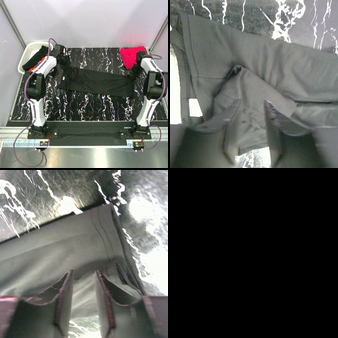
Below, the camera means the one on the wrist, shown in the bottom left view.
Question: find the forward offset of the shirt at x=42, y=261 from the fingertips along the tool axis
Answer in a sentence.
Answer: Looking down the gripper's axis, the fingertips are behind the shirt at x=42, y=261 by 38 millimeters.

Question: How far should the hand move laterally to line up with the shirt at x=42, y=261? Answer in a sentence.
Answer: Laterally, the shirt at x=42, y=261 lies away from the gripper tips by 59 millimeters left.

